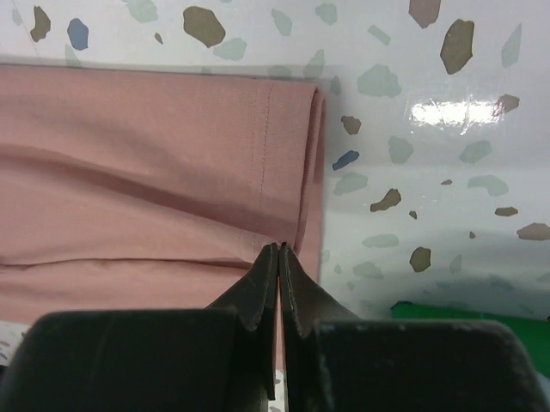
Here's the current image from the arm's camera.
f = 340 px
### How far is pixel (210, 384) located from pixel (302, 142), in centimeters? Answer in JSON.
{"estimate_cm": 14.9}

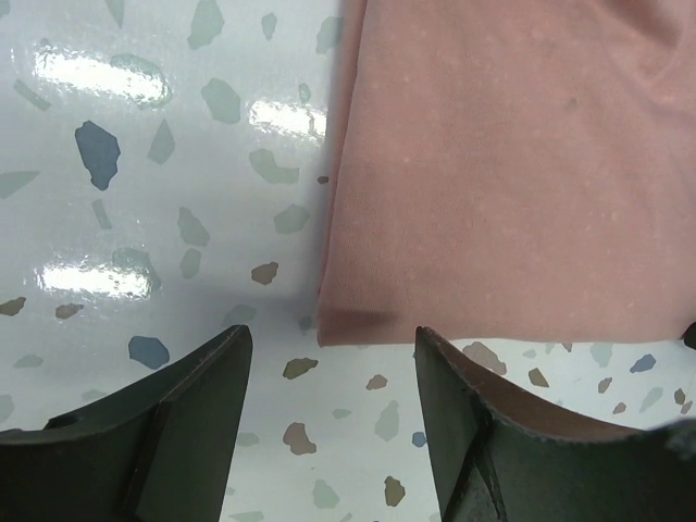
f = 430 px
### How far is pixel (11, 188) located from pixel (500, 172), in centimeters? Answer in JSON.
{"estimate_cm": 17.4}

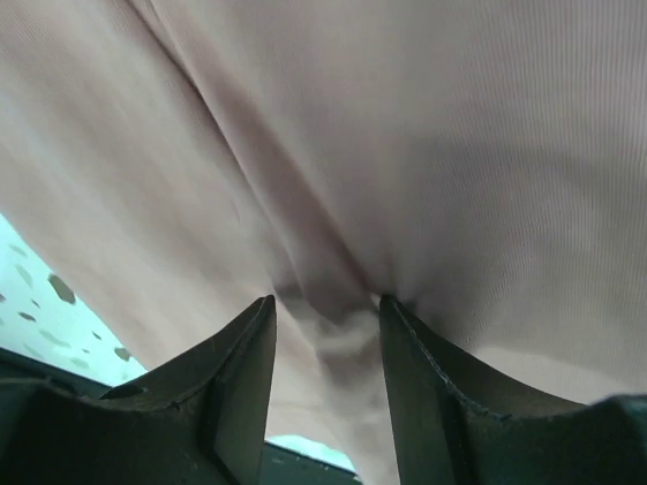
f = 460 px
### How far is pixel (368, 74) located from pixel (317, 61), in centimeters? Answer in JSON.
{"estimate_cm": 1.2}

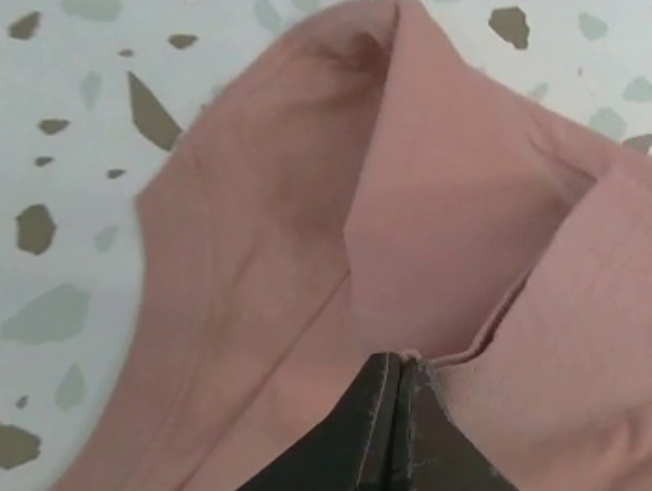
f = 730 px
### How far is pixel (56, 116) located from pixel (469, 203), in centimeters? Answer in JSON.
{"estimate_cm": 16.1}

